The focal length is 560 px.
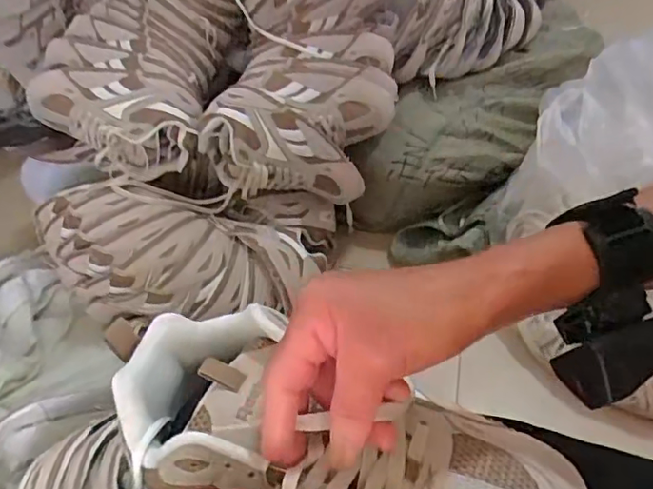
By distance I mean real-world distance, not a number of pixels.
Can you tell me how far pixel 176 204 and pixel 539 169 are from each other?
0.50 m

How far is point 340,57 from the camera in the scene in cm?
80.9

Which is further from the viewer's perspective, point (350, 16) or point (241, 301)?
point (350, 16)

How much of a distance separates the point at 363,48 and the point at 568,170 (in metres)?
0.34

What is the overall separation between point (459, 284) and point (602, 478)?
0.683 feet

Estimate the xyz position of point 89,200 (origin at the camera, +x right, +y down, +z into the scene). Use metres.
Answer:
(-0.330, -0.062, 0.778)

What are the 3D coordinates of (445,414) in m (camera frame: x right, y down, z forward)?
(0.066, 0.093, 0.307)

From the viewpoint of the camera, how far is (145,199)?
0.77 m

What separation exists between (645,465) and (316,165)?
0.54 meters

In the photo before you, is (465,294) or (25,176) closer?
(465,294)

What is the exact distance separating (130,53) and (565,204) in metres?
0.64

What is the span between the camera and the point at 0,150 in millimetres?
1134

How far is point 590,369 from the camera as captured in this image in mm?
260

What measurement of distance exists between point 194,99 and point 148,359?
1.789 ft

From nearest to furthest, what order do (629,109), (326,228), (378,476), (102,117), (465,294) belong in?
(465,294) < (378,476) < (629,109) < (102,117) < (326,228)

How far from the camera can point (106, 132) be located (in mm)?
752

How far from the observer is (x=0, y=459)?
64.2 centimetres

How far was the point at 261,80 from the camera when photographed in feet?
2.49

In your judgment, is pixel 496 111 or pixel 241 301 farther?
pixel 496 111

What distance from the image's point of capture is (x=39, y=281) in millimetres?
851

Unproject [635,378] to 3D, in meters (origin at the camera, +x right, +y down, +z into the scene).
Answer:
(0.143, 0.062, 0.258)

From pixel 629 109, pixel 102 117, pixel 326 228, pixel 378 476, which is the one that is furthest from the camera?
pixel 326 228

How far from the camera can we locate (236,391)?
29.2cm
